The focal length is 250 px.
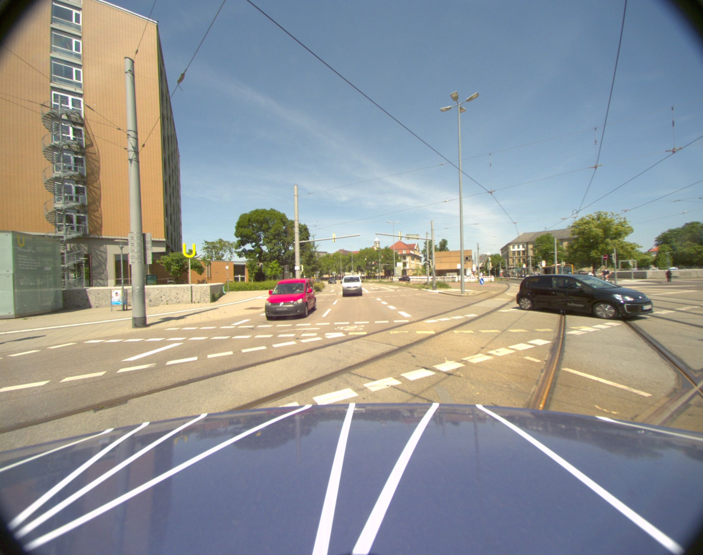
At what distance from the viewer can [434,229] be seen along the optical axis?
2532cm

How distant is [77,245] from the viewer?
101 ft

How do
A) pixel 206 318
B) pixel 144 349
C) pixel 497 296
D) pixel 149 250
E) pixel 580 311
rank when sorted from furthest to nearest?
1. pixel 497 296
2. pixel 206 318
3. pixel 149 250
4. pixel 580 311
5. pixel 144 349

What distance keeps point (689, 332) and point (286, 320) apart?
41.0 feet

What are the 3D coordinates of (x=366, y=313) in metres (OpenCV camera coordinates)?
(0.62, 1.55, 11.43)

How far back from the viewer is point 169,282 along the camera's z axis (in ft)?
126

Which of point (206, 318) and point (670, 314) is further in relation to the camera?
point (206, 318)

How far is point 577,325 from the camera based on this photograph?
735 cm

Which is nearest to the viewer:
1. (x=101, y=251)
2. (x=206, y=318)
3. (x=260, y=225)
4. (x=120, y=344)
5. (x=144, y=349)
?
(x=144, y=349)

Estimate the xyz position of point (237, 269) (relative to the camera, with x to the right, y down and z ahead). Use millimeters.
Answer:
(-23521, -2174, 50262)

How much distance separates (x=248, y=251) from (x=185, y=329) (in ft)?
199

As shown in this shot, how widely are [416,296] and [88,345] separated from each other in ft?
57.5

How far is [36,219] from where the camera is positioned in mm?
28709

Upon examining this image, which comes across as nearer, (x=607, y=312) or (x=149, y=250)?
(x=607, y=312)

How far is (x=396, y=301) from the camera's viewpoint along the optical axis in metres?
16.7

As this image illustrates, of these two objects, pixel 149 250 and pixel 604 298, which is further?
pixel 149 250

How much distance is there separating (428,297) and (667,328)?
1201 centimetres

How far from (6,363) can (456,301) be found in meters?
17.1

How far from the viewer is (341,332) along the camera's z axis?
796 cm

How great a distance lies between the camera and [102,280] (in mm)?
31845

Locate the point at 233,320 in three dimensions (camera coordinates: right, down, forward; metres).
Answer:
(-5.75, 1.95, 11.86)

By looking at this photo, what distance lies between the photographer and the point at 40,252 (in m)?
13.2

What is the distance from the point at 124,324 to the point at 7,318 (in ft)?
20.2
